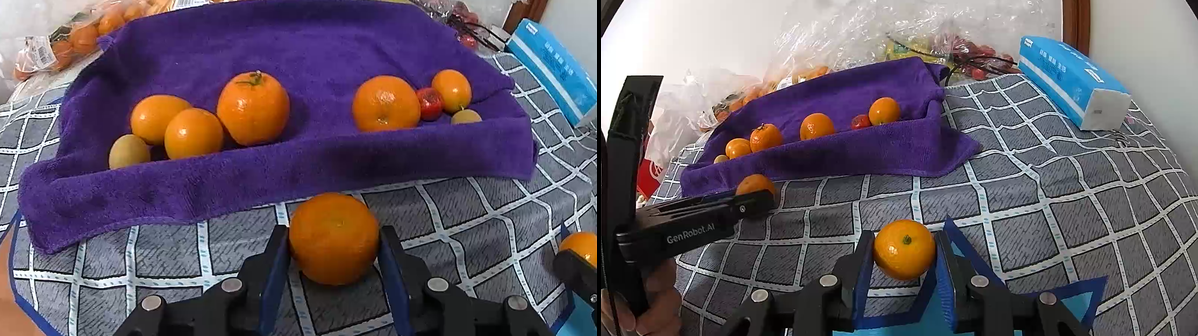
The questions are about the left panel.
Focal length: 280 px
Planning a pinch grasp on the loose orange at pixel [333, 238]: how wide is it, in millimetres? 37 mm, roughly.
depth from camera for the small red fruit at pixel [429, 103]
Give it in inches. 7.4 in from the camera.
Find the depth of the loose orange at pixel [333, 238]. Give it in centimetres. About 10.5 cm.
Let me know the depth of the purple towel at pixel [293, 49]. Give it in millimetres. Roughly 239 mm from the viewpoint.
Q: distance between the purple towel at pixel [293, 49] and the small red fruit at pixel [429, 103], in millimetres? I get 134 mm.
